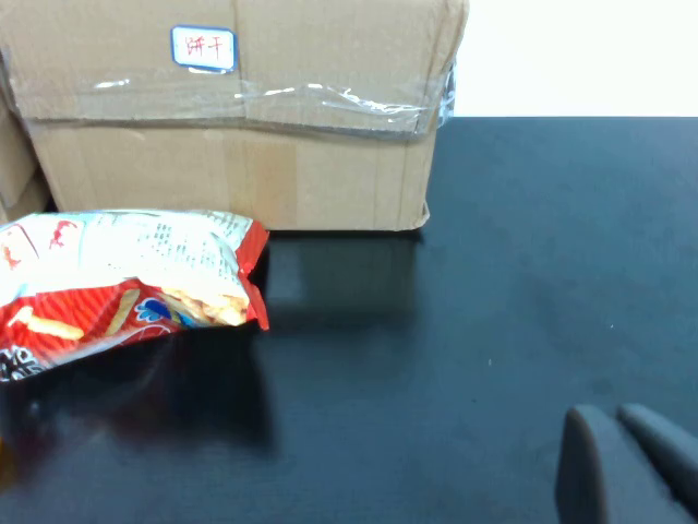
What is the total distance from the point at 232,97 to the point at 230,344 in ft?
0.541

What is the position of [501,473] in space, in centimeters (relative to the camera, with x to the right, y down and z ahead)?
(8.8, 11.2, 37.9)

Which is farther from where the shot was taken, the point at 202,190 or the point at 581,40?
the point at 581,40

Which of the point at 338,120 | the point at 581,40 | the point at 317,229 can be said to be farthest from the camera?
the point at 581,40

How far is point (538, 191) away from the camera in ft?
1.939

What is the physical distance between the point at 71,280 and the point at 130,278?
0.108ft

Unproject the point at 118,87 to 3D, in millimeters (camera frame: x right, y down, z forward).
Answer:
(-150, -124, 438)

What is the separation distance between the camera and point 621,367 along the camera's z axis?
44.4cm

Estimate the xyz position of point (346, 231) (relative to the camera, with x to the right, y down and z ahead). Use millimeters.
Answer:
(-1, -36, 536)

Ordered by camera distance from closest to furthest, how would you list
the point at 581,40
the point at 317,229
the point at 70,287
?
the point at 70,287
the point at 317,229
the point at 581,40

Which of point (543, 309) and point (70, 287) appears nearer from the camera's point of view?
point (70, 287)

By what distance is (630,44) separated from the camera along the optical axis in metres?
0.678

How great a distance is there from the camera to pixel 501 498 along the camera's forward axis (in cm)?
36.8

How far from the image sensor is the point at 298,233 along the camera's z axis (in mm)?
532

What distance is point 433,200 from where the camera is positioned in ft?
1.879

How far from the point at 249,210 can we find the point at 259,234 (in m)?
0.039

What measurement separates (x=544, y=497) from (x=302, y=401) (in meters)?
0.150

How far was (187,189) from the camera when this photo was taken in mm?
501

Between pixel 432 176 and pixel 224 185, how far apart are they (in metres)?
0.198

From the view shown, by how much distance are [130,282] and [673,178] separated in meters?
0.494

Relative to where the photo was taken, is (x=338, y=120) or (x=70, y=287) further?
(x=338, y=120)

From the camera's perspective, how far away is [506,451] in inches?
15.35

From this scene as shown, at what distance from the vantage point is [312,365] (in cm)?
43.1
